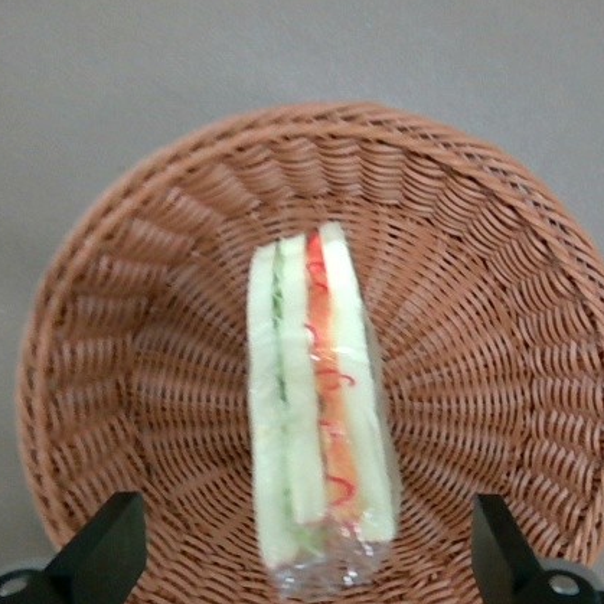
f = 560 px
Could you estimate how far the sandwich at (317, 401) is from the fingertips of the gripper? around 57 millimeters
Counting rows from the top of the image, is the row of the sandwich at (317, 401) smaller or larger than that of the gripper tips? smaller
